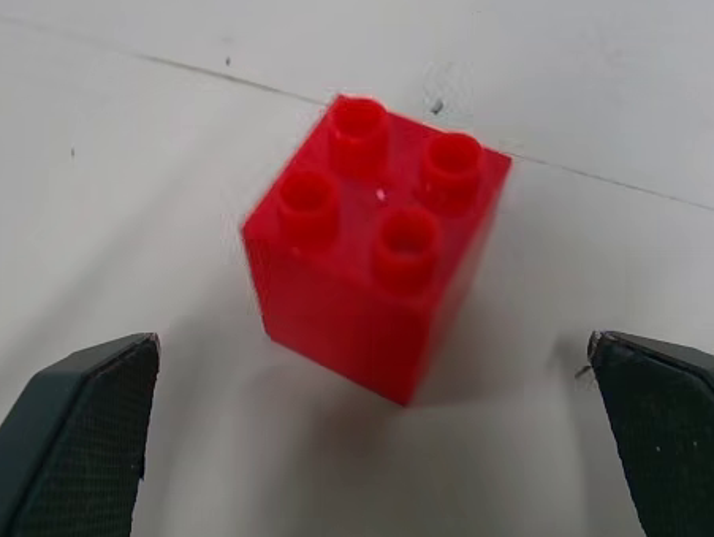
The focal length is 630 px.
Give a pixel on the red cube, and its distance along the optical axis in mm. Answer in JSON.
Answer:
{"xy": [377, 244], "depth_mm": 84}

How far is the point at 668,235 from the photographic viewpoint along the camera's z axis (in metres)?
0.13

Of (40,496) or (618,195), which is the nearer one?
(40,496)

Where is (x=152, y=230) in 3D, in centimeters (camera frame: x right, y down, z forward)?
(-4.2, -0.8, 12.7)

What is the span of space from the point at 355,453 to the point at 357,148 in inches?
2.00

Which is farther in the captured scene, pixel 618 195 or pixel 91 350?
pixel 618 195

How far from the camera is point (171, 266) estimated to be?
122mm

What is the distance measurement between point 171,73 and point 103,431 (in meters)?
0.11

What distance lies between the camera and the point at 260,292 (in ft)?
0.33

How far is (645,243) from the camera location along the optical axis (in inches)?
5.12

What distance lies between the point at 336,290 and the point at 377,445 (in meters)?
0.03

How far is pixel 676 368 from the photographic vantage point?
81mm

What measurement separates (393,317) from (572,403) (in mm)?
43

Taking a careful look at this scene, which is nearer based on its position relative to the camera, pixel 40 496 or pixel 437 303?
pixel 40 496

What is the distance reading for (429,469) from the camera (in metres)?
0.10

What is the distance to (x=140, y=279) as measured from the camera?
0.12 metres

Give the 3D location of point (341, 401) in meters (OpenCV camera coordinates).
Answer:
(-0.003, 0.024, 0.110)

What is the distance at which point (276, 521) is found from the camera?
0.323 ft
